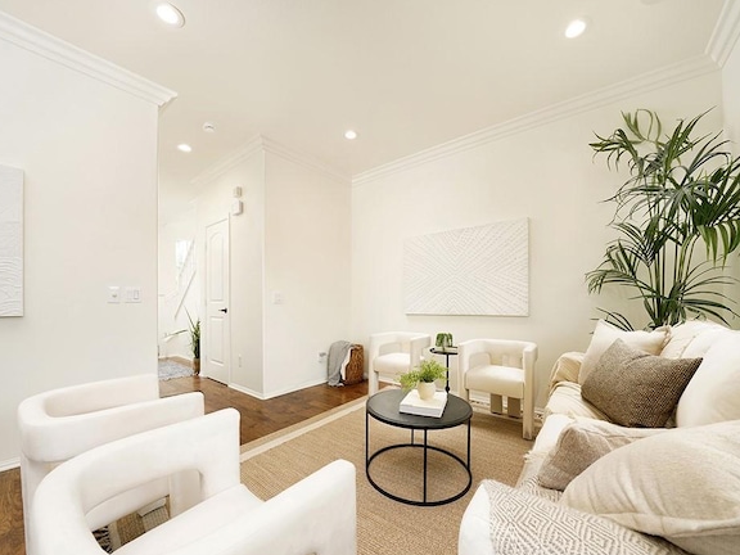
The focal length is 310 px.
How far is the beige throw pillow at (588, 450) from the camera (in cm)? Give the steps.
Edges: (554, 490), (663, 428)
True size ≈ 33.6 cm
Size in the image = √((663 − 554)² + (490 − 428)²) = 125 px
Distance from the camera = focal length × true size ÷ size in the image = 310 × 33.6 ÷ 125 = 83.3 cm
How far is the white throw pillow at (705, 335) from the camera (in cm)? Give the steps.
Edges: (668, 334), (729, 330)
True size ≈ 27.9 cm
Size in the image = √((729 − 668)² + (334 − 330)²) = 61 px
Distance from the camera = focal length × true size ÷ size in the image = 310 × 27.9 ÷ 61 = 141.8 cm
